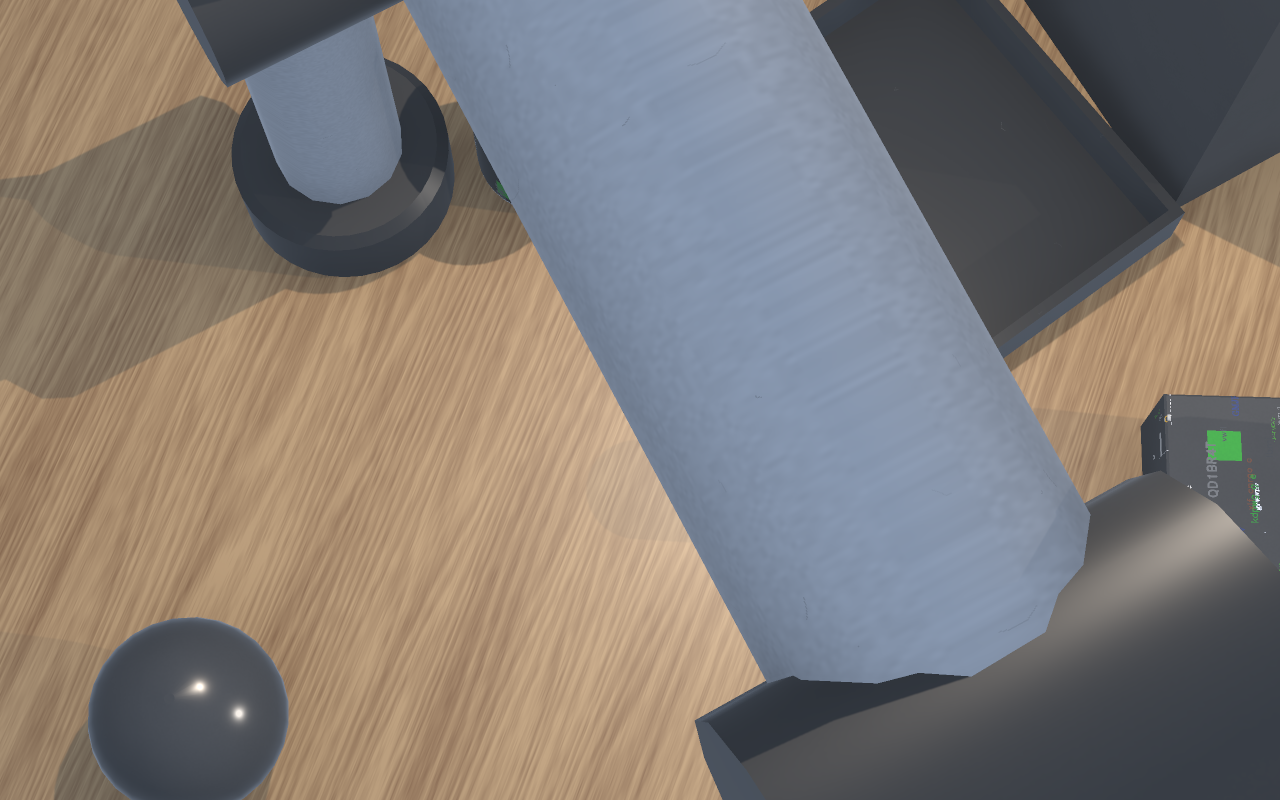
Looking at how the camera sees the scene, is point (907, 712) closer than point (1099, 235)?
Yes

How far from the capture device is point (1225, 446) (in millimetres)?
791

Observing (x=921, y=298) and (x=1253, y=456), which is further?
(x=1253, y=456)

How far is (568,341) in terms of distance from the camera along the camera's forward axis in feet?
2.775

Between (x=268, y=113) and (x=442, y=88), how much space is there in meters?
0.126

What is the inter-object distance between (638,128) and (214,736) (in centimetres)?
50.3

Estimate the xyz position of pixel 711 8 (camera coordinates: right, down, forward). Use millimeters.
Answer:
(9, -48, 281)

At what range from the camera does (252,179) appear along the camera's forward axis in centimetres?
82.8

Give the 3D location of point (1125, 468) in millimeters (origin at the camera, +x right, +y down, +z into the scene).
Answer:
(177, 25, 831)

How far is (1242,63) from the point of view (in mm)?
748

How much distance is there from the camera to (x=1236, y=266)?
85.4cm

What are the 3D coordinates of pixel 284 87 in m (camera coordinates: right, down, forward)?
(-0.114, -0.101, 0.734)

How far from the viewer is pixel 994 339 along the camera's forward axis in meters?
0.820

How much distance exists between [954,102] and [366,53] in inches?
9.70

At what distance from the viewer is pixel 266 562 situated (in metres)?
0.821

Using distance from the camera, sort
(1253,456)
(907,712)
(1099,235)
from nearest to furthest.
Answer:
(907,712)
(1253,456)
(1099,235)

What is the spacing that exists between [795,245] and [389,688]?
0.555 meters

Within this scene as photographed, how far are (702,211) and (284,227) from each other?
56.5 cm

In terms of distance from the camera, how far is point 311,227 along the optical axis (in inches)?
32.37

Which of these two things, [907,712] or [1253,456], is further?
[1253,456]

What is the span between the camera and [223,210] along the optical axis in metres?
0.862

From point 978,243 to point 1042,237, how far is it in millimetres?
24

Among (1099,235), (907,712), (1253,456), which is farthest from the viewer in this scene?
(1099,235)
